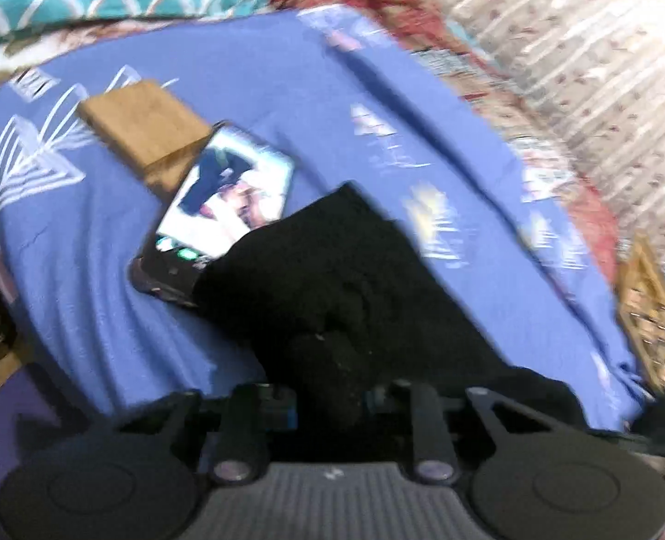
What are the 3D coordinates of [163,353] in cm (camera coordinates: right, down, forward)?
(-7.9, 3.8, 14.3)

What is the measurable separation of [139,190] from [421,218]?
10.55 inches

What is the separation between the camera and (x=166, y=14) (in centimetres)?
33.3

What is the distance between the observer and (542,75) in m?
0.963

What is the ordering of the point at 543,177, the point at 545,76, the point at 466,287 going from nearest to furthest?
the point at 466,287 < the point at 543,177 < the point at 545,76

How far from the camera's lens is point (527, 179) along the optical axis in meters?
0.567

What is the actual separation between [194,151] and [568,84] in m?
1.371

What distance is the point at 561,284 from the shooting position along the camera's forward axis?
52.2 cm

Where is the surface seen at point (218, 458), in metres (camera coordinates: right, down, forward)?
(-0.023, 0.038, 0.059)

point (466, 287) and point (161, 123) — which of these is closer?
point (161, 123)

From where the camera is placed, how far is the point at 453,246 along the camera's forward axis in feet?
1.189

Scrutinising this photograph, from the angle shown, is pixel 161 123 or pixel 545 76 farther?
pixel 545 76

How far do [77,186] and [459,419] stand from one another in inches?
9.09

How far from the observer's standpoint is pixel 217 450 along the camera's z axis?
6.2 cm

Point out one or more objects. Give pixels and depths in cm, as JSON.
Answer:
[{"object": "wooden block", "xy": [140, 127], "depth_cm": 20.6}, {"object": "blue sheet", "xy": [256, 86], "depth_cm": 32.7}]

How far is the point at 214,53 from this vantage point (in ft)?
1.071

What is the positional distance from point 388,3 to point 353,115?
0.511 m

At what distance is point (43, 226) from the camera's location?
0.144 metres
